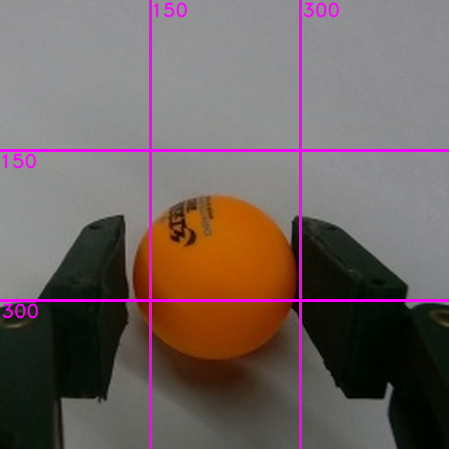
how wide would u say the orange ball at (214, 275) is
3.4 centimetres
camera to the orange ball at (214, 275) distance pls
7.8 centimetres
